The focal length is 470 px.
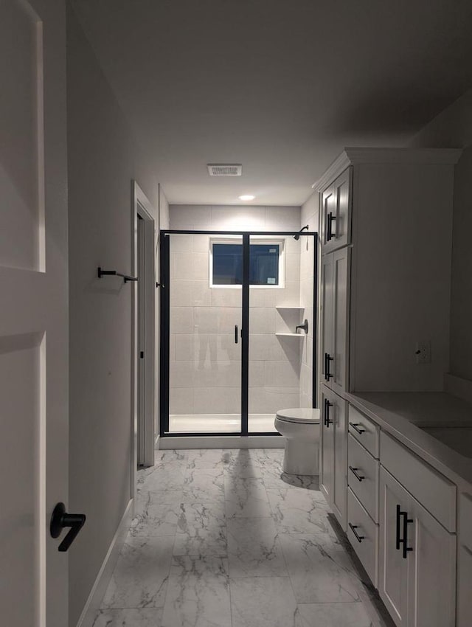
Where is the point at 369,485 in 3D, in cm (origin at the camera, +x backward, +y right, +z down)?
(-225, 63, 82)

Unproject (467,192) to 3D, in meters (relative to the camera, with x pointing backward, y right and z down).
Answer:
(-2.47, 1.21, -0.63)

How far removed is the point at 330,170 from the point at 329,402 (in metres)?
1.46

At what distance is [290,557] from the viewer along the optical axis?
265 cm

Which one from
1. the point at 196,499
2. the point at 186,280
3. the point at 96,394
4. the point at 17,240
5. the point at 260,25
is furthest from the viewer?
the point at 186,280

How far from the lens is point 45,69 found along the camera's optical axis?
0.84 metres

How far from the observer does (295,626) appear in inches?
82.0

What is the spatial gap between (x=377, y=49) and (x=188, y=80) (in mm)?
899

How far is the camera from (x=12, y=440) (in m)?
0.74

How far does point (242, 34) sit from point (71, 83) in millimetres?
710

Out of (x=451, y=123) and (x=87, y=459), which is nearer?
(x=87, y=459)

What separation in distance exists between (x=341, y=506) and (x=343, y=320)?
1.08 metres

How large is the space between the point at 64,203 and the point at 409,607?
1819mm

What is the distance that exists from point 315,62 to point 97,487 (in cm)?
219

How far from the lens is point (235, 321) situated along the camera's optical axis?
456 centimetres

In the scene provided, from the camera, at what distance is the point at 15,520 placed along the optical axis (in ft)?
2.47

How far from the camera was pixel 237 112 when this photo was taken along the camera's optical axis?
273 centimetres

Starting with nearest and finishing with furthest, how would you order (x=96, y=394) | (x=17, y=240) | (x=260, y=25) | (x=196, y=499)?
(x=17, y=240)
(x=260, y=25)
(x=96, y=394)
(x=196, y=499)

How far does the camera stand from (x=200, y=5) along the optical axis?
1722 mm

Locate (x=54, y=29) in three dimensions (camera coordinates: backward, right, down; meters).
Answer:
(-0.90, -0.35, -0.54)

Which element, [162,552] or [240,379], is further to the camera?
[240,379]

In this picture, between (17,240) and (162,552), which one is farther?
(162,552)

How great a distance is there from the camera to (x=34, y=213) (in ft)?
2.63
